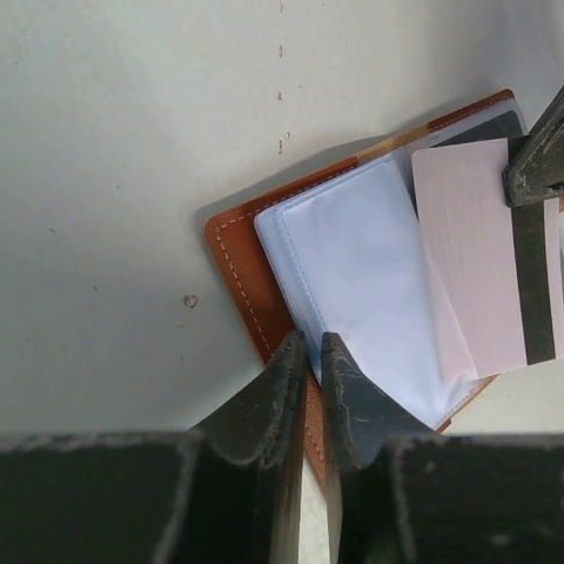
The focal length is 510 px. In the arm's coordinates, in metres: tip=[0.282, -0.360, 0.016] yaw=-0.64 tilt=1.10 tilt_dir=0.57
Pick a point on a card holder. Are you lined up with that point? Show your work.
Card holder: at (239, 253)
Going straight down, the gripper lands at: (296, 343)
Error right in the picture ≈ -0.021 m
Error up in the picture ≈ 0.027 m
Picture right, in the arm's axes = (cos(yaw), sin(yaw)) = (cos(-0.64), sin(-0.64)) = (0.802, -0.597)
Picture up, in the arm's axes = (-sin(yaw), cos(yaw)) = (0.597, 0.802)
Move = error right × picture right + error up × picture up = -0.021 × (0.802, -0.597) + 0.027 × (0.597, 0.802) = (-0.001, 0.034) m
New position = tip + move = (0.282, -0.360) + (-0.001, 0.034) = (0.281, -0.326) m
Distance to move = √((-0.001)² + 0.034²) = 0.034 m
Lined up (within 0.02 m)? 0.034 ≥ 0.02, so no
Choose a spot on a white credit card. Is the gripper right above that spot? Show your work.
White credit card: at (475, 259)
Going straight down, the gripper lands at: (296, 343)
Error right in the picture ≈ 0.067 m
Error up in the picture ≈ 0.030 m
Picture right, in the arm's axes = (cos(yaw), sin(yaw)) = (cos(-0.64), sin(-0.64)) = (0.802, -0.597)
Picture up, in the arm's axes = (-sin(yaw), cos(yaw)) = (0.597, 0.802)
Move = error right × picture right + error up × picture up = 0.067 × (0.802, -0.597) + 0.030 × (0.597, 0.802) = (0.072, -0.016) m
New position = tip + move = (0.282, -0.360) + (0.072, -0.016) = (0.354, -0.376) m
Distance to move = √(0.072² + (-0.016)²) = 0.074 m
Lined up (within 0.02 m)? 0.074 ≥ 0.02, so no
